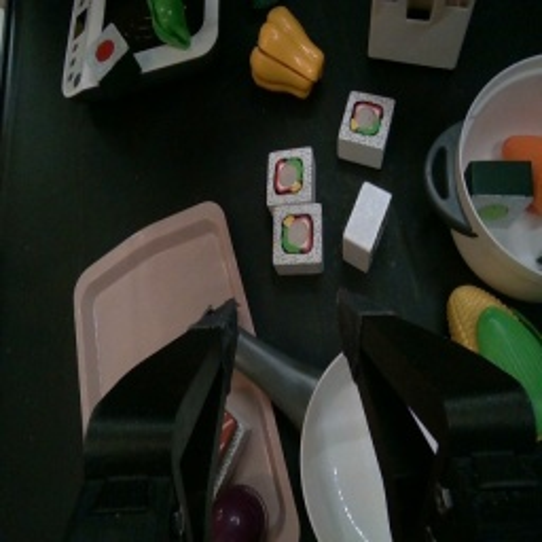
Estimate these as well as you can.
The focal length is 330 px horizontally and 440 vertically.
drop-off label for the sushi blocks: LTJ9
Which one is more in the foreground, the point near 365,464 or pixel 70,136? Closer: the point near 365,464
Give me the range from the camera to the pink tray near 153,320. Approximately 286 mm.
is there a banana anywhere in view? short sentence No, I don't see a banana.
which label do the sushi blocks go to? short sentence The sushi blocks go to LTJ9.
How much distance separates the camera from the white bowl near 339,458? The white bowl near 339,458 sits about 227 mm away.
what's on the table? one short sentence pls There's a pink tray, toy sushi blocks, a white pot, a white pan or bowl, and some toy vegetables.
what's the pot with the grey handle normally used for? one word Cooking
